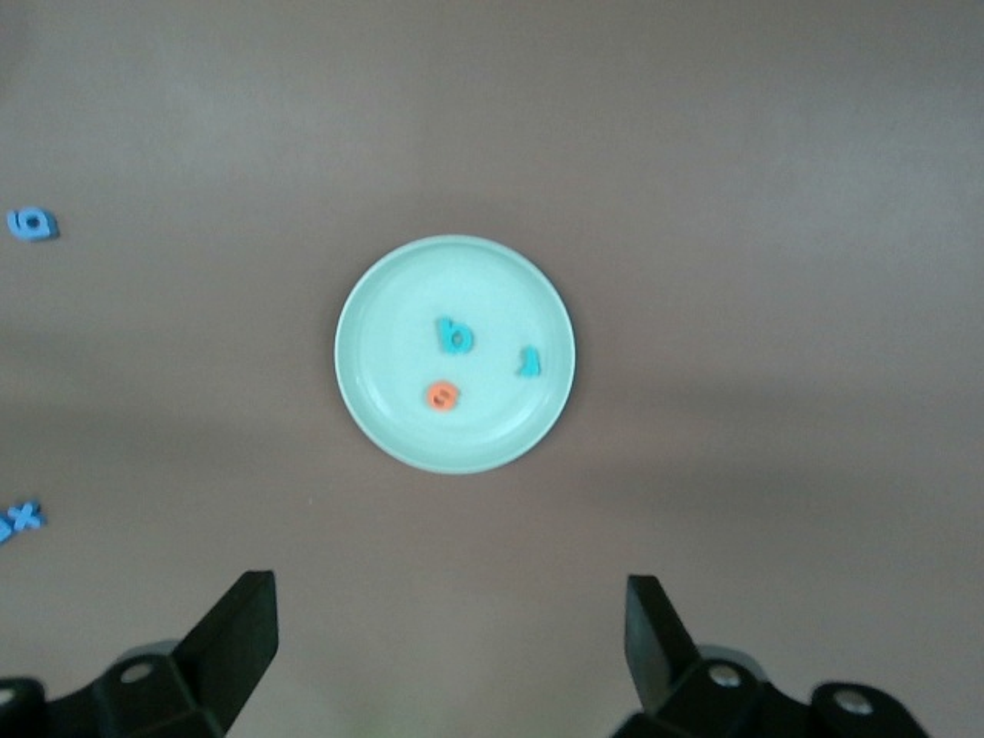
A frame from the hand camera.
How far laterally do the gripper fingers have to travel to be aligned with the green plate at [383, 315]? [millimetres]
left 80 mm

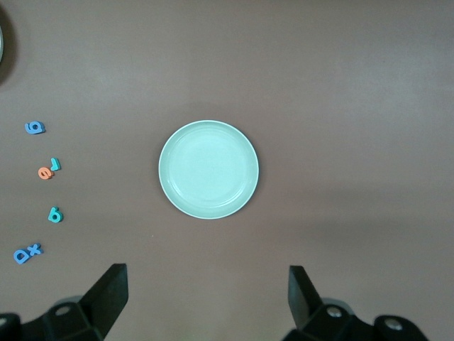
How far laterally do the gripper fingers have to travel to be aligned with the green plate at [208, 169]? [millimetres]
left 26 mm

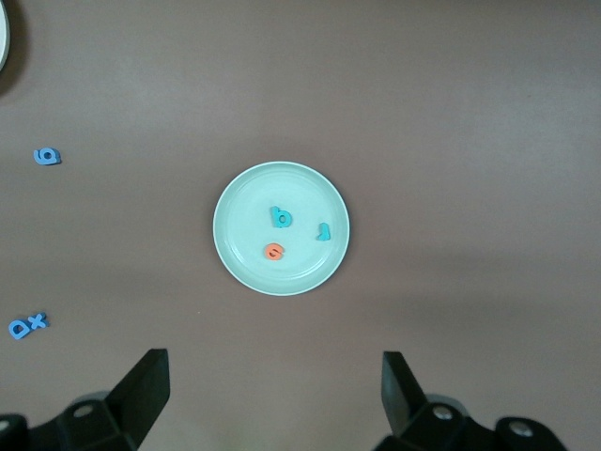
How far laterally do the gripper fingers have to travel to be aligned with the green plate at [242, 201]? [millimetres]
left 74 mm

